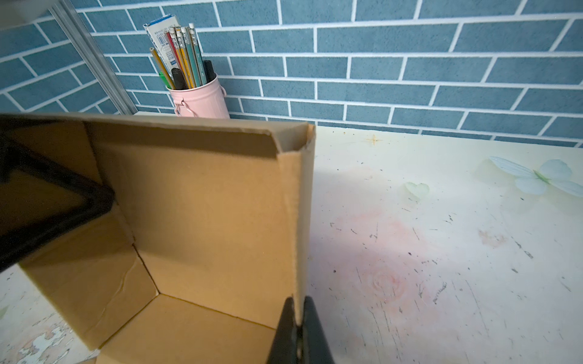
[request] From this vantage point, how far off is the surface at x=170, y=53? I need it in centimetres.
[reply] 33.6 cm
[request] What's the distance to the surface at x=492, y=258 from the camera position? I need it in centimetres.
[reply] 24.4 cm
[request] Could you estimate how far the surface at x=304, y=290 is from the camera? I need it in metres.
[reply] 0.084 m
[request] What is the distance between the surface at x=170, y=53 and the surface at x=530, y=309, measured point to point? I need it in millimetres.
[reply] 563 mm
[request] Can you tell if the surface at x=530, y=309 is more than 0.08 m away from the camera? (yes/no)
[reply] Yes
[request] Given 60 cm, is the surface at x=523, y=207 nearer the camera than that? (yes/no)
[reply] Yes
